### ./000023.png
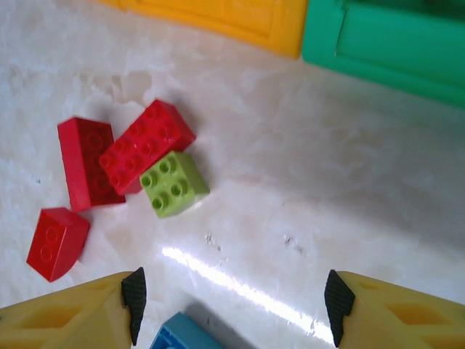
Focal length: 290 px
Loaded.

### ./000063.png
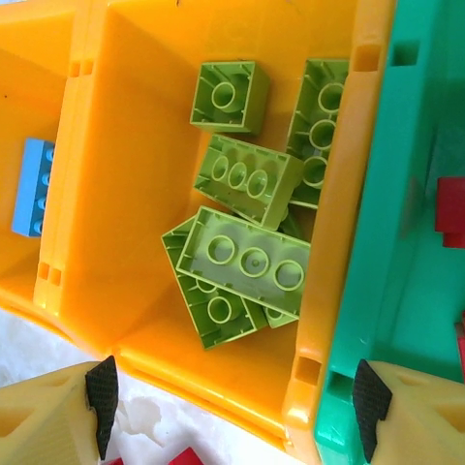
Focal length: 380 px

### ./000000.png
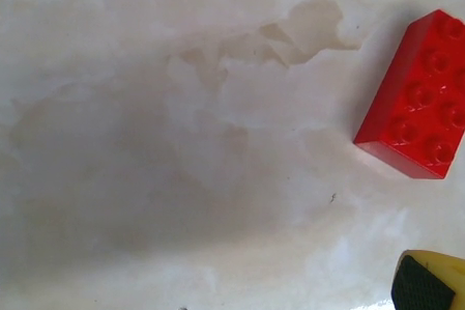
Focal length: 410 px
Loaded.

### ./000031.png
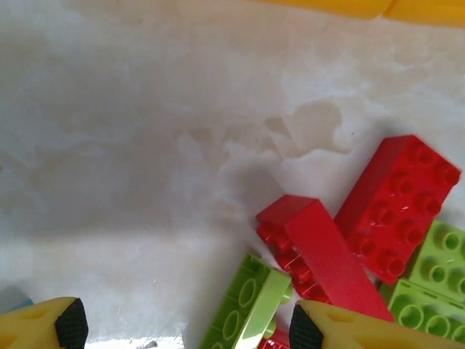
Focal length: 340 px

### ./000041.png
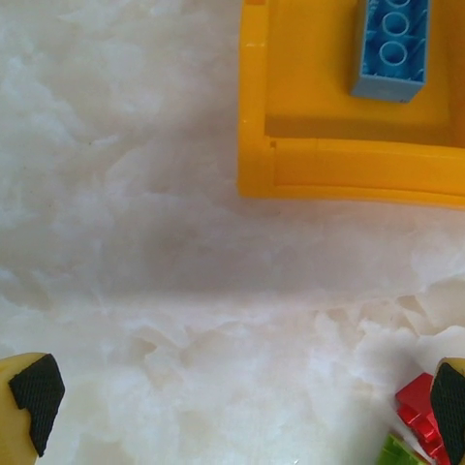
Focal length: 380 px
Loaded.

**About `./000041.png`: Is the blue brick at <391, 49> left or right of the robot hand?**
right

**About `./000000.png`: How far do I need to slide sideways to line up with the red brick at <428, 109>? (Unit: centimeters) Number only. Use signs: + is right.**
9.3

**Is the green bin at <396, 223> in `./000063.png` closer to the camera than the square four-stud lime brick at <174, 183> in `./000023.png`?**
Yes.

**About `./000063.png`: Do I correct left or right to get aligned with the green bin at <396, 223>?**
right

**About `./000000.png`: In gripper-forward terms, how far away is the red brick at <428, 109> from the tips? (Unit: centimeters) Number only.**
7.7

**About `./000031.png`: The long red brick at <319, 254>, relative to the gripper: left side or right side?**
right

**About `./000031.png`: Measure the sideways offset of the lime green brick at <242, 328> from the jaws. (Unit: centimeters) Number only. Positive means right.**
2.2

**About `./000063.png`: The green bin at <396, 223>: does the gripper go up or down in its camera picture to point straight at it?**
up

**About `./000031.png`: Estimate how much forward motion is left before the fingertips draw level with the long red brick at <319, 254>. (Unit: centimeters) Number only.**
4.2

